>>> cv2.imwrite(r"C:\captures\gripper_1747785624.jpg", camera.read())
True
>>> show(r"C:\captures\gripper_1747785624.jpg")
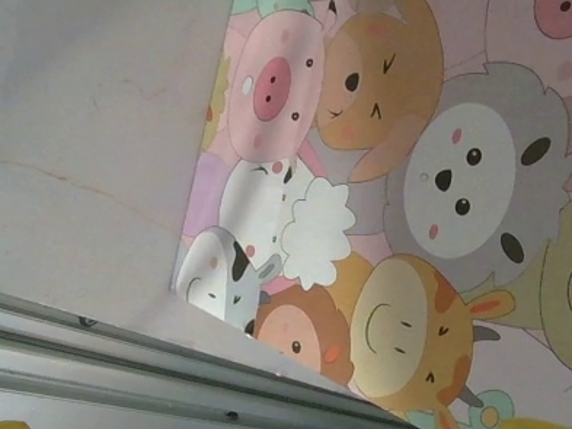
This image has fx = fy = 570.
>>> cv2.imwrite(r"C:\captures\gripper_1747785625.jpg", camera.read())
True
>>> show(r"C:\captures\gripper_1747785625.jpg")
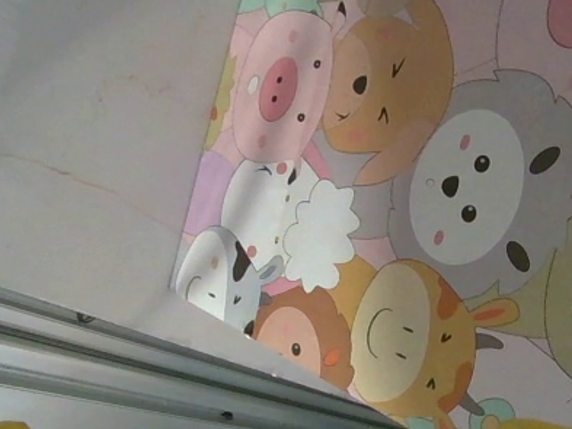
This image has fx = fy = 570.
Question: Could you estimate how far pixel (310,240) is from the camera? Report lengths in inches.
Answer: 9.2 inches, roughly.

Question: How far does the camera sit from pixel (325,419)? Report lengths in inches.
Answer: I'd say 17.7 inches.

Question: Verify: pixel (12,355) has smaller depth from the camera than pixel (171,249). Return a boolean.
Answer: true

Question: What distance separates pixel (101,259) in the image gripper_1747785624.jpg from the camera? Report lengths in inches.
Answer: It's about 10.3 inches away.

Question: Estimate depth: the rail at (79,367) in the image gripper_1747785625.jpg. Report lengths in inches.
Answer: It's 10.6 inches away.

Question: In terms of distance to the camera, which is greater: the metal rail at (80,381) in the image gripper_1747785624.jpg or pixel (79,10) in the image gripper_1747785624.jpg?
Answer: The metal rail at (80,381) in the image gripper_1747785624.jpg is deeper.

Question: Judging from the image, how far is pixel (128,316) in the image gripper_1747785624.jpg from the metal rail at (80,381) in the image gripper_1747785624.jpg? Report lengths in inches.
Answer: They're about 1.5 inches apart.

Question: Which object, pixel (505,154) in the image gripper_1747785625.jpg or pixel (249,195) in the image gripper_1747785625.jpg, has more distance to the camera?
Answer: I think pixel (249,195) in the image gripper_1747785625.jpg.

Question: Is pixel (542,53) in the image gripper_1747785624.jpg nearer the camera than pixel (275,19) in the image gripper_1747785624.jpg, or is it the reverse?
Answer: Closer: pixel (542,53) in the image gripper_1747785624.jpg

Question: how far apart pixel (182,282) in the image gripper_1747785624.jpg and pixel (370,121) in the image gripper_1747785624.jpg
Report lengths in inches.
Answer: It's about 5.1 inches.

